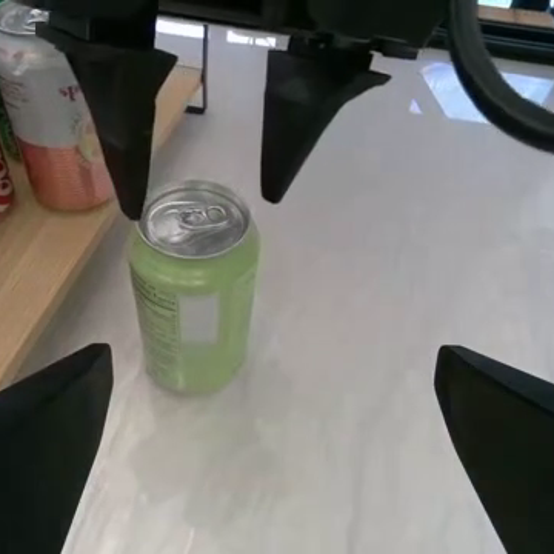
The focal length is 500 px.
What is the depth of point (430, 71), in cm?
59.0
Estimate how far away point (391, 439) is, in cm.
29.1
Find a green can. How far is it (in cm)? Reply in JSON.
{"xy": [196, 237], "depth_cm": 22.7}
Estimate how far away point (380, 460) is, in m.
0.282
